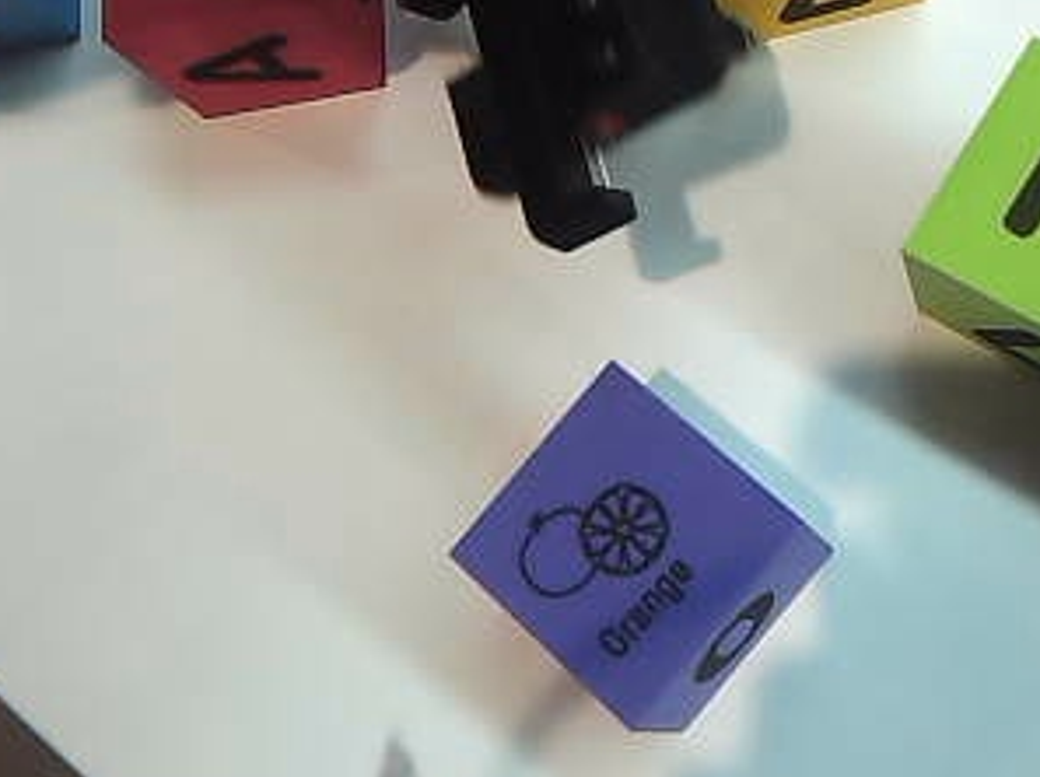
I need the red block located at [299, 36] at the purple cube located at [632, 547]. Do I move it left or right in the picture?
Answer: Right.
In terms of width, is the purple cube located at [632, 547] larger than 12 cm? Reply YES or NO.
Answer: NO.
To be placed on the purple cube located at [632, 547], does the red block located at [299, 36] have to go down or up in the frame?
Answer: Down.
